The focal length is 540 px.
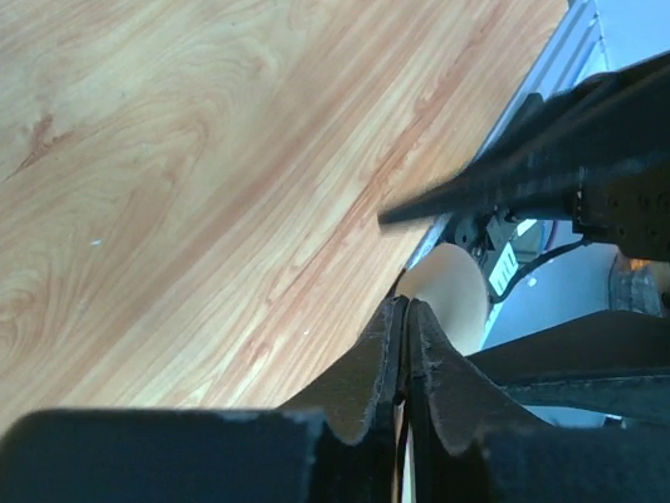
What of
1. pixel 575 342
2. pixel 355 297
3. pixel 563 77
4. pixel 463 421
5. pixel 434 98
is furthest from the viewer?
pixel 563 77

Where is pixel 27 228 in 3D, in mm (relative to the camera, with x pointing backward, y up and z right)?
(-220, 9, -114)

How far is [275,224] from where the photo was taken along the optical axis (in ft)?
0.992

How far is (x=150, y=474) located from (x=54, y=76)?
0.226 meters

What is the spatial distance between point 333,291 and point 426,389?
25.3 centimetres

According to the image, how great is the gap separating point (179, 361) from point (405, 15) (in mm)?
263

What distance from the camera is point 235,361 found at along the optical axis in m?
0.291

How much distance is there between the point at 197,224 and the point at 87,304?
6.0 cm

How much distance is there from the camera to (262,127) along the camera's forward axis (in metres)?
0.291

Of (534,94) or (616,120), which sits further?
(534,94)

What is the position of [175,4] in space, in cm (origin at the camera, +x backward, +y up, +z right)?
(-25.3, 11.1, -7.1)

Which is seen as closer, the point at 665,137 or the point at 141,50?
the point at 665,137

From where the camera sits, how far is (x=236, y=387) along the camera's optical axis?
29.3 centimetres

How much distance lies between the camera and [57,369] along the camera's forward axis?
23.1 cm

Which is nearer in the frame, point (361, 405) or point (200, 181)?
point (361, 405)

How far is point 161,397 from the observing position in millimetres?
264

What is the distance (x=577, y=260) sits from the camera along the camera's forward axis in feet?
2.034

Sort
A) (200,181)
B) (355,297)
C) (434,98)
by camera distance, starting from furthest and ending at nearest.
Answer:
(434,98), (355,297), (200,181)

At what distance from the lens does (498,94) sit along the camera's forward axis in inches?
18.19

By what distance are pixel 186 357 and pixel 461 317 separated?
149mm

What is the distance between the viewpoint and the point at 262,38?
286mm

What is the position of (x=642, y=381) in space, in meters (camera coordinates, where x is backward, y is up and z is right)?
(-0.125, -0.032, 0.076)

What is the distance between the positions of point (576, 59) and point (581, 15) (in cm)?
5.2
